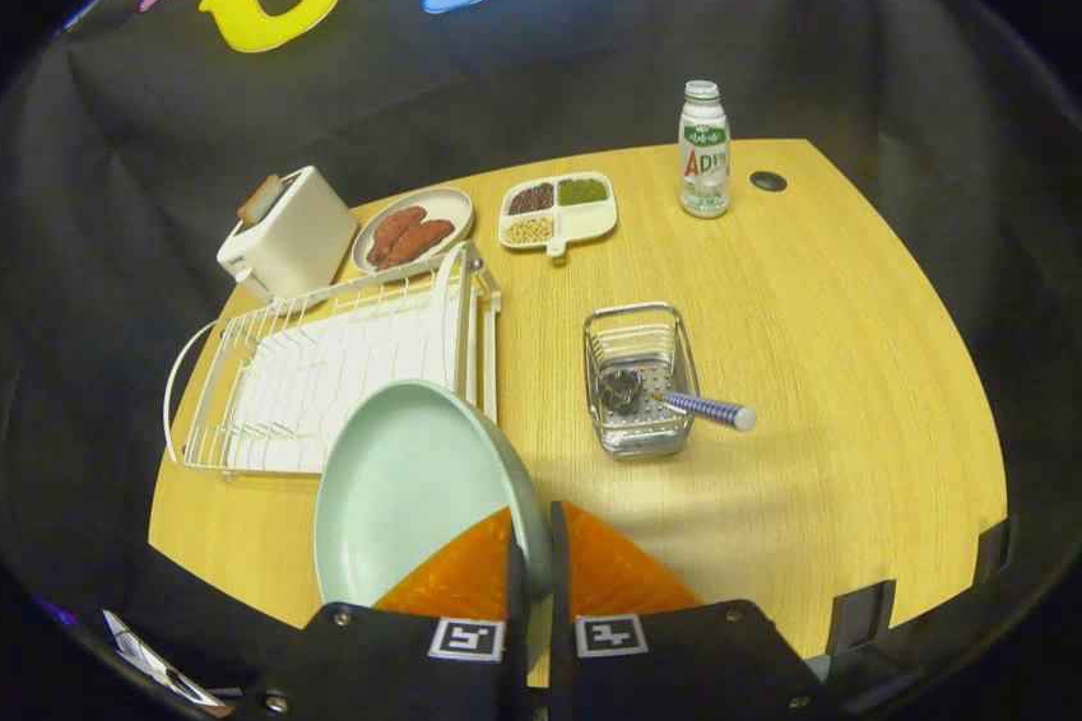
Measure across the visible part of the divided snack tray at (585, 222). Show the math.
Actual size ≈ 15.9 cm
Edge pixels: (498, 227), (616, 204)
Apparent size = √((616 - 498)² + (227 - 204)²) = 120 px
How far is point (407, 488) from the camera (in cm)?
21.0
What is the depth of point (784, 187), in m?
0.483
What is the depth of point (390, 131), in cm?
64.5
